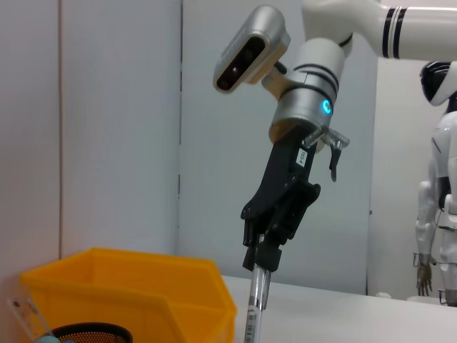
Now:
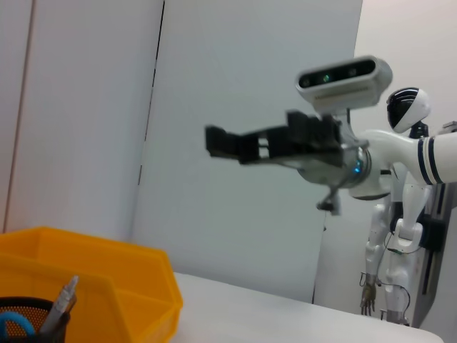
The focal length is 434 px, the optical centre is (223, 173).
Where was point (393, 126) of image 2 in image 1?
[430, 99]
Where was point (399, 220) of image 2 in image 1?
[447, 196]
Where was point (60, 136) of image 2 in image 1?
[100, 160]
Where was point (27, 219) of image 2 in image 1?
[79, 243]
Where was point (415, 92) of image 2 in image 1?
[448, 62]
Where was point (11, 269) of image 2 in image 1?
[71, 295]
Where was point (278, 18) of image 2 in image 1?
[296, 12]
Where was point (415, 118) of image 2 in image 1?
[451, 89]
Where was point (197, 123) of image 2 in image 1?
[228, 127]
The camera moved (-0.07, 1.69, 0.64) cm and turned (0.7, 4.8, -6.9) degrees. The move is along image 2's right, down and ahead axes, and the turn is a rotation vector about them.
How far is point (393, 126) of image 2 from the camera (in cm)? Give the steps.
In image 1: (430, 99)
Lens distortion: small
With the camera's turn undone = (430, 99) rotated by (-0.7, -4.8, 6.9) degrees = (393, 129)
Parallax in y = 129 − 126 = 3 px, too small to triangulate
Depth by eye ≈ 211.1 cm
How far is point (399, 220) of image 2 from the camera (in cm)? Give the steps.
In image 1: (447, 196)
Lens distortion: small
With the camera's turn undone = (447, 196) rotated by (-0.7, -4.8, 6.9) degrees = (399, 224)
Parallax in y = 224 − 220 = 4 px, too small to triangulate
Depth by eye ≈ 189.1 cm
